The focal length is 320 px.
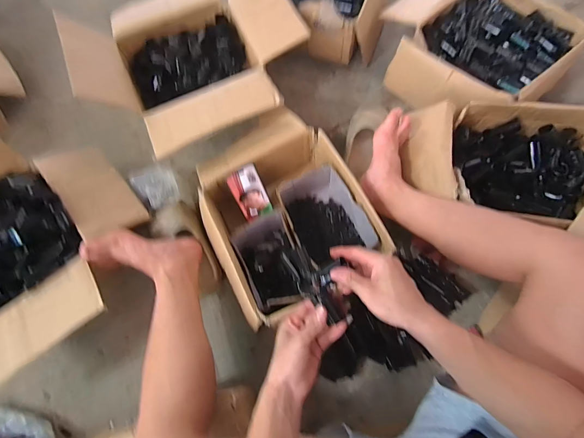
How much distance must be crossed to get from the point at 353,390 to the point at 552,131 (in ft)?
2.27

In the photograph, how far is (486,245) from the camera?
0.54m

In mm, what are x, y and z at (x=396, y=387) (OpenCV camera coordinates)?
(212, 343, 643)

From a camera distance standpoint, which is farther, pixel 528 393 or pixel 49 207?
pixel 49 207

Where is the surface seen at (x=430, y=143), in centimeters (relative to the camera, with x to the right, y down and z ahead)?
(30.8, -16.8, 70.3)

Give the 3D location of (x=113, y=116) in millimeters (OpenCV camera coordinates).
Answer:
(-519, -298, 917)

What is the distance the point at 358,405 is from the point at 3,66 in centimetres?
129.0

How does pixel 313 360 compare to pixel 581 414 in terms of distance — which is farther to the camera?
pixel 313 360

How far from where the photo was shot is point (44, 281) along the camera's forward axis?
60.7 centimetres

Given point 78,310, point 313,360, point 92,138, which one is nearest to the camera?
point 313,360

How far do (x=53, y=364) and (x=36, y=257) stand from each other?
254 mm

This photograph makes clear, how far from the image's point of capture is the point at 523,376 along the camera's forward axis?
375 mm

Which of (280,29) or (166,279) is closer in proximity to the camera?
(166,279)

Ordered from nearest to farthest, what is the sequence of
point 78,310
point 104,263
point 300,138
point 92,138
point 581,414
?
point 581,414 → point 78,310 → point 104,263 → point 300,138 → point 92,138

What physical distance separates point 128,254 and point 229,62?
56.4 cm

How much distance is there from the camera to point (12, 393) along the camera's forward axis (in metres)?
0.67

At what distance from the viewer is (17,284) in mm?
596

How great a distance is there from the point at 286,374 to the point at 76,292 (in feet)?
1.36

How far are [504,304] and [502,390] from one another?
334 mm

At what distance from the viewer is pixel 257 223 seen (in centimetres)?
69.7

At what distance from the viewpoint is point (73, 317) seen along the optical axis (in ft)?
1.81

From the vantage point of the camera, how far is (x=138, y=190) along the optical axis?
0.74 meters

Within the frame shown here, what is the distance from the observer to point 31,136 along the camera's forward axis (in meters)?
0.86
